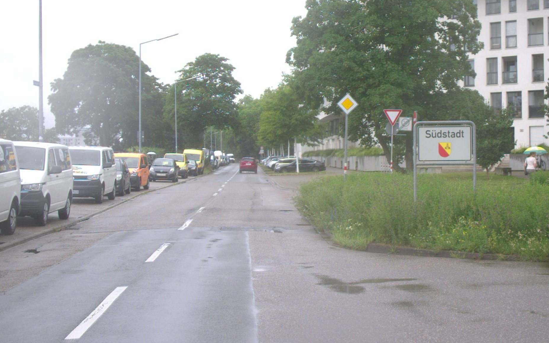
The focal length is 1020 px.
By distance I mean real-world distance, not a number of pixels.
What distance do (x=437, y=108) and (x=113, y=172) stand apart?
25878mm

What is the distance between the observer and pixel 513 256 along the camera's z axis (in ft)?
48.5

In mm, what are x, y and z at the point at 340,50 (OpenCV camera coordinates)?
(3904, -7093, 60005)

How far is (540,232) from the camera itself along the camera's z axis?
1510 centimetres

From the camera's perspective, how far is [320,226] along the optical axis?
74.6ft

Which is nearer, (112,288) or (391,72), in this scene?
(112,288)

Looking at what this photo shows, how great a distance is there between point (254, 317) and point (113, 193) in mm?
26746

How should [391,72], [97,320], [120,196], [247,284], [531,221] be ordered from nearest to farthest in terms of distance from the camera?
1. [97,320]
2. [247,284]
3. [531,221]
4. [120,196]
5. [391,72]

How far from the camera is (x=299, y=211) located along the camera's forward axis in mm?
29394

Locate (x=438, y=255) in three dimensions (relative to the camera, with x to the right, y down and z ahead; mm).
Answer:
(2482, 1262, 15455)

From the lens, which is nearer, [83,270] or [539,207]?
[83,270]

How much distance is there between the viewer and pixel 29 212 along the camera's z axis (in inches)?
849

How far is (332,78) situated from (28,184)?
112 feet

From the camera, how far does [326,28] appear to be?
58847mm

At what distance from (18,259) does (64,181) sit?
351 inches

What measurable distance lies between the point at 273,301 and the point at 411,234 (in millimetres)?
6118

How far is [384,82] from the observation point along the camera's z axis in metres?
54.4

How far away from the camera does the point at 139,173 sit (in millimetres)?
46594

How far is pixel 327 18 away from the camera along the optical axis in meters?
56.4

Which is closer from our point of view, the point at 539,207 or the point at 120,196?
the point at 539,207

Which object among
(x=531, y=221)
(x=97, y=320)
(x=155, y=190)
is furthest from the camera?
(x=155, y=190)

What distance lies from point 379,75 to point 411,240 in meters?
38.9

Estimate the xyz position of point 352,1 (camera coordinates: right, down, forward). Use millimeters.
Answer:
(4198, -9130, 55029)
